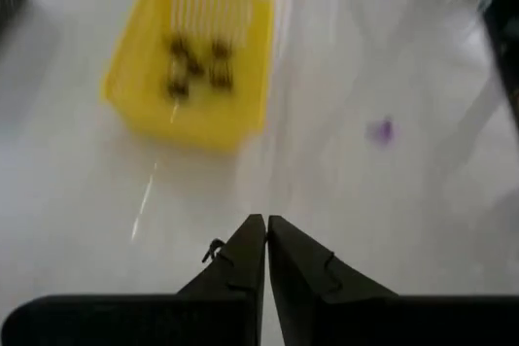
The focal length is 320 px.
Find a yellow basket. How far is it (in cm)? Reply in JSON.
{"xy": [229, 19], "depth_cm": 30.2}
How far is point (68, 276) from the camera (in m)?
0.207
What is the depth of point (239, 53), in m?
0.312
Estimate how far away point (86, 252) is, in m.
0.215
